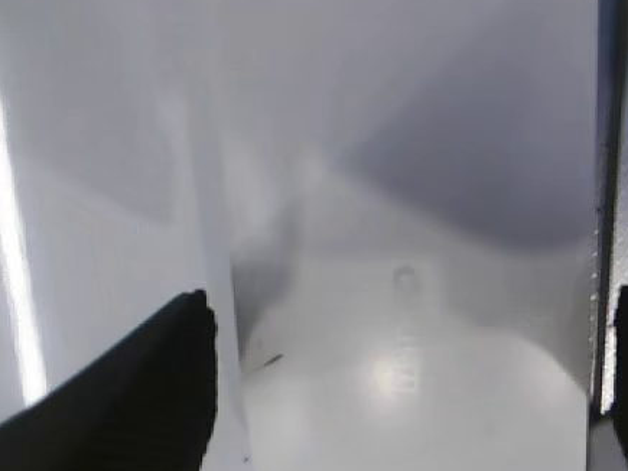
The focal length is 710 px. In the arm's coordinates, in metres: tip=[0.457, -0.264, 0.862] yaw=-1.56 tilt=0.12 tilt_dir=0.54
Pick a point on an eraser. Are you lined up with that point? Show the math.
Eraser: at (412, 227)
Going straight down, the gripper lands at: (411, 324)
Offset right in the image ≈ 0.000 m
Offset up in the image ≈ 0.017 m
Image right, in the arm's axes = (cos(yaw), sin(yaw)) = (cos(-1.56), sin(-1.56)) = (0.011, -1.000)
Image up, in the arm's axes = (-sin(yaw), cos(yaw)) = (1.000, 0.011)
Move = offset right × image right + offset up × image up = 0.000 × (0.011, -1.000) + 0.017 × (1.000, 0.011) = (0.017, 0.000) m
Goal = tip + move = (0.457, -0.264) + (0.017, 0.000) = (0.474, -0.264) m
Distance to move = √(0.017² + 0.000²) = 0.017 m
Lined up (within 0.02 m)? 0.017 < 0.02, so yes
